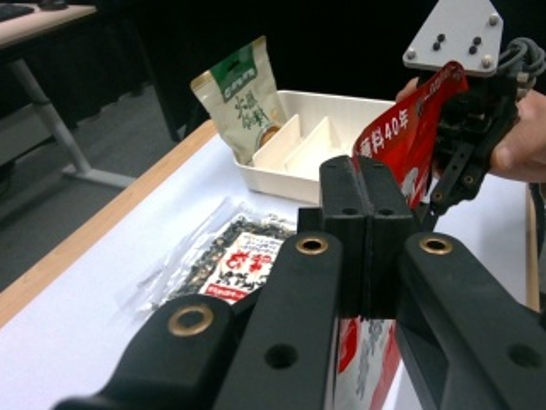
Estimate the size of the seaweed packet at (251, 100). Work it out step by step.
True size: about 12.3 cm
Edges: (225, 59), (273, 134)
Size in pixels = sqrt((273 - 225)^2 + (134 - 59)^2) = 89 px
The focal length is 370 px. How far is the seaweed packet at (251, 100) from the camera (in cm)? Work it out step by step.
Distance = focal length * true size / size in pixels = 370 * 12.3 / 89 = 51.1 cm
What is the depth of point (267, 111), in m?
0.530
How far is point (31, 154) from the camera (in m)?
2.015
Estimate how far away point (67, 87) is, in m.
2.086
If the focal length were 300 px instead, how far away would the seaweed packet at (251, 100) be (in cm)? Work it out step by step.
Distance = focal length * true size / size in pixels = 300 * 12.3 / 89 = 41.5 cm
